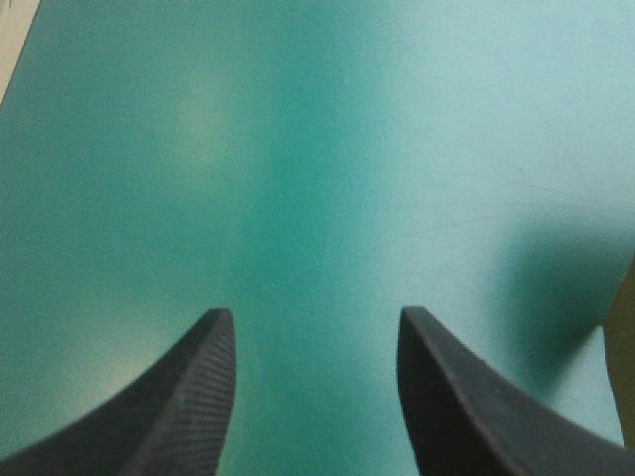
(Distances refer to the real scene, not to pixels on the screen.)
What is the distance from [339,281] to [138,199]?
5.85 inches

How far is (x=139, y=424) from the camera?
71mm

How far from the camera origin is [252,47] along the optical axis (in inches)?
14.52

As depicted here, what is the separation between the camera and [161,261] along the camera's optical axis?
0.32 meters

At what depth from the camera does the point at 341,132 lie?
34.3 centimetres

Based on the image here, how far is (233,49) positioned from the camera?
14.56 inches

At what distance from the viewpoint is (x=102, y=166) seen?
0.35 metres

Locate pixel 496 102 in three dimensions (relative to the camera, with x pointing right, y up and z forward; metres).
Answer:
(0.127, 0.077, 0.343)

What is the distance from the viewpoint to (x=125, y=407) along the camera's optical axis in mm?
76

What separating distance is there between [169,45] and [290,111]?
11.2 centimetres

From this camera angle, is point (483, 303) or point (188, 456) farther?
point (483, 303)

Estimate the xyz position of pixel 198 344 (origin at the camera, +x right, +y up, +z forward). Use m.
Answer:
(-0.022, -0.026, 0.096)

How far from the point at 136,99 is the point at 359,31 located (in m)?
0.17

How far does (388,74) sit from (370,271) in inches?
5.69

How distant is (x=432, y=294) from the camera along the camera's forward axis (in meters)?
0.31

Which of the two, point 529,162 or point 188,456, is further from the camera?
point 529,162
